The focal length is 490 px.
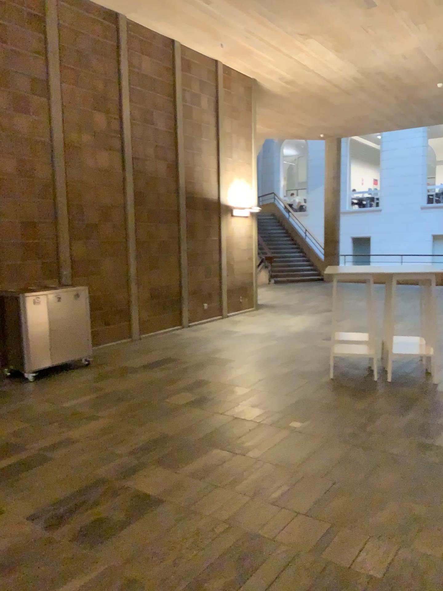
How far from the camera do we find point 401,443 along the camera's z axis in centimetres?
366

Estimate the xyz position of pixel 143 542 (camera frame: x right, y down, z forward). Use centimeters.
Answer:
(-41, 129, 255)

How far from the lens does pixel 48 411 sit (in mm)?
4496

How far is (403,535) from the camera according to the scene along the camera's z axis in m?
2.56

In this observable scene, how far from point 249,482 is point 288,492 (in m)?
0.26

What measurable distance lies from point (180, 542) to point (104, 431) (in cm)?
165

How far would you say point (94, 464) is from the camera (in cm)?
344

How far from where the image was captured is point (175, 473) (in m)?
3.29

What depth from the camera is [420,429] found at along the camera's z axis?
3.91 m

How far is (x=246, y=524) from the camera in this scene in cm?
270

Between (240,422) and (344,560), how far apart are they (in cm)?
184

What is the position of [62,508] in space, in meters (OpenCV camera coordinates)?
(-0.94, 1.25, 2.89)

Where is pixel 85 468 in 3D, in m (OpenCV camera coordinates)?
(-0.94, 1.20, 3.38)

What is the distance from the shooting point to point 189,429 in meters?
4.03

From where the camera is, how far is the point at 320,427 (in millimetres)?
4004
